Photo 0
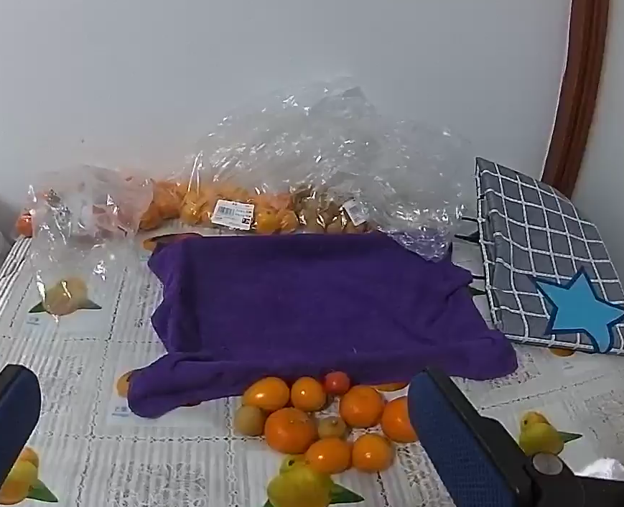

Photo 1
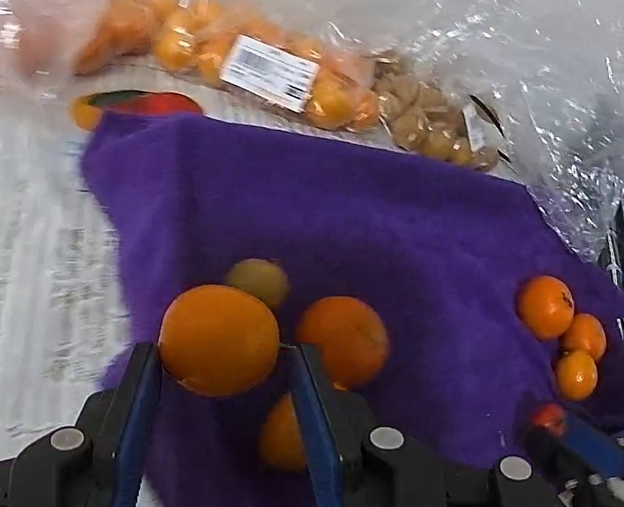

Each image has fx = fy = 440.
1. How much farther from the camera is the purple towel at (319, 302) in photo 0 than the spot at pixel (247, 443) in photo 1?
13.6 inches
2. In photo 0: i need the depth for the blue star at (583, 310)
20.2 inches
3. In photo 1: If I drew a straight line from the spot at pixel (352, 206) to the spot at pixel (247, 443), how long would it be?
5.8 inches
